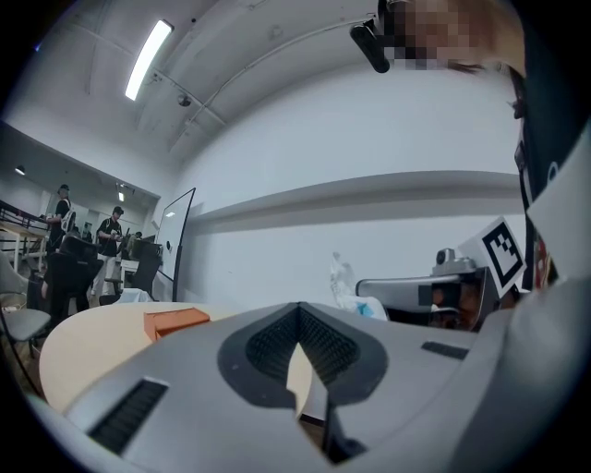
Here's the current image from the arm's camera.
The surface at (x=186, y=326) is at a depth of 396 mm.
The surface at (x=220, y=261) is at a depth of 1147 mm.
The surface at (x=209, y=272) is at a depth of 1195 mm.
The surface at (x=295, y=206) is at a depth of 908 mm.
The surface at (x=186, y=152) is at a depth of 2233 mm.
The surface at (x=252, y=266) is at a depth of 956 mm.
